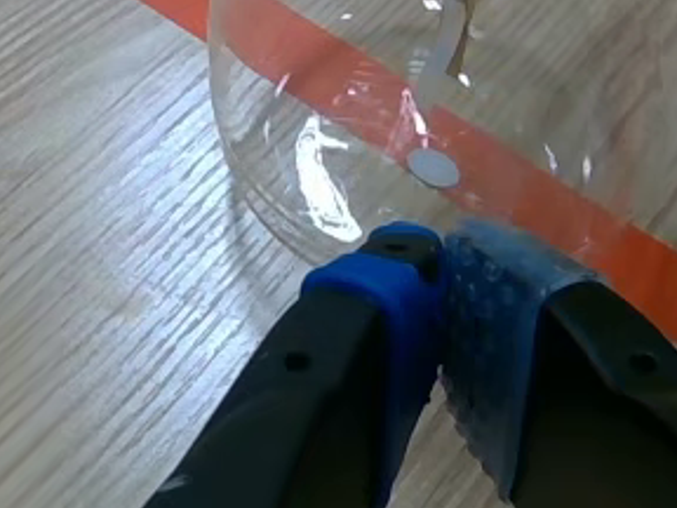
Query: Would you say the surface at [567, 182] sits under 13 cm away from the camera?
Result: no
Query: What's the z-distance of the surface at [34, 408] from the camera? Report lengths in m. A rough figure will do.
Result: I'd say 0.18 m.
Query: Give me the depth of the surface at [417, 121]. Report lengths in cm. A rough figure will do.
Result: That's 20 cm.
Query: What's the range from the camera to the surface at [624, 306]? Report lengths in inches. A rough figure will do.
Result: The depth is 4 in.
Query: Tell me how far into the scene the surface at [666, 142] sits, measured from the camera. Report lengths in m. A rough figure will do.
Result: 0.21 m or so.
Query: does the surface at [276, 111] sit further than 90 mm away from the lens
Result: yes
